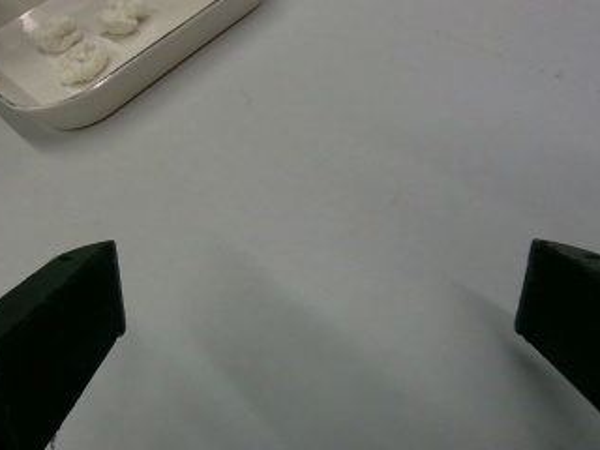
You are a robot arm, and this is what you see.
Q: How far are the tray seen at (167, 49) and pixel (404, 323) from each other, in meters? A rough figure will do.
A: 0.15 meters
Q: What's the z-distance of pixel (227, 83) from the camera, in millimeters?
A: 178 millimeters
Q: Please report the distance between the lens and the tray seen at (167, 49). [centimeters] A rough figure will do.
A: 18 centimeters
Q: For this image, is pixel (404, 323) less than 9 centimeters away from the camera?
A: No
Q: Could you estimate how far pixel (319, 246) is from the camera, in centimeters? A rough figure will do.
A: 13 centimeters
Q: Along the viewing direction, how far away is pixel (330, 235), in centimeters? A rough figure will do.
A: 13 centimeters
